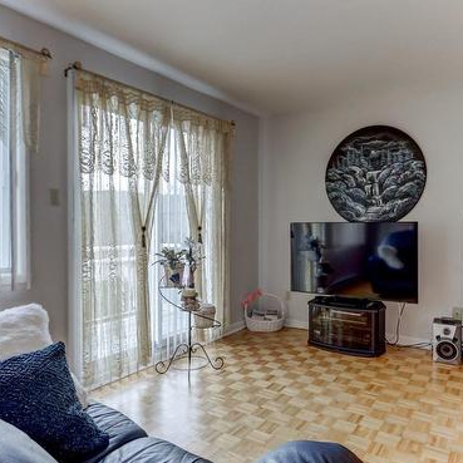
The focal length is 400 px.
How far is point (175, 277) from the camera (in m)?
3.189
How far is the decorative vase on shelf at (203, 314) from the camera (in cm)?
347.5
